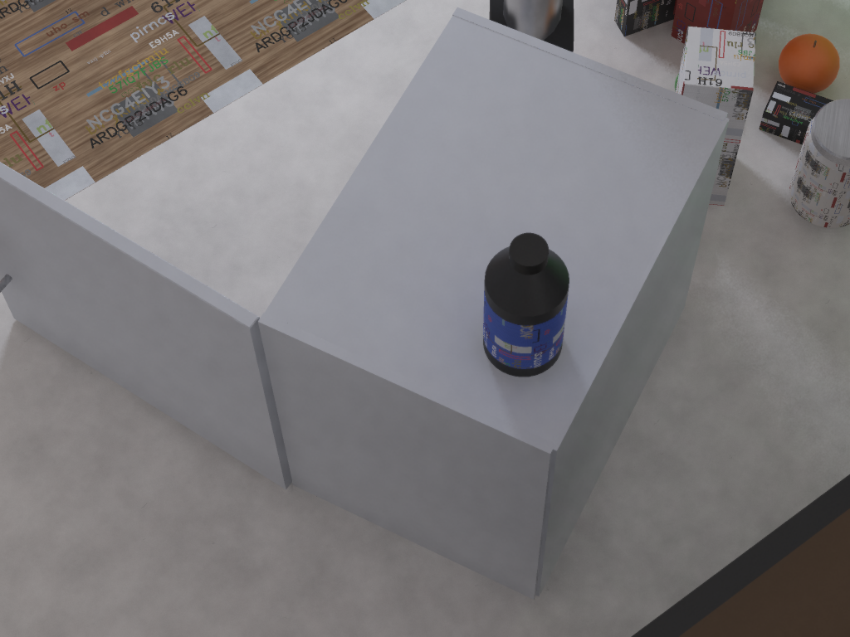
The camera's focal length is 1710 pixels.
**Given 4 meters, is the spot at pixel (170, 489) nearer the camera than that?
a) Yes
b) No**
a)

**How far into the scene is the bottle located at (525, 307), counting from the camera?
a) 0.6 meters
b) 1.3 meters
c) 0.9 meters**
b)

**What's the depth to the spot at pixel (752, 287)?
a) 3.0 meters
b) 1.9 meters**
b)

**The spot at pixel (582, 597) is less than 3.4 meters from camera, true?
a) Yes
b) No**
a)

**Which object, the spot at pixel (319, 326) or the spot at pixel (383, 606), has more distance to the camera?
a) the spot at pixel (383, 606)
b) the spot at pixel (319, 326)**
a)

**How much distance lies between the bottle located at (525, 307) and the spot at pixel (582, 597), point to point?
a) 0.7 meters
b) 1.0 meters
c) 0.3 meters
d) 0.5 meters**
d)

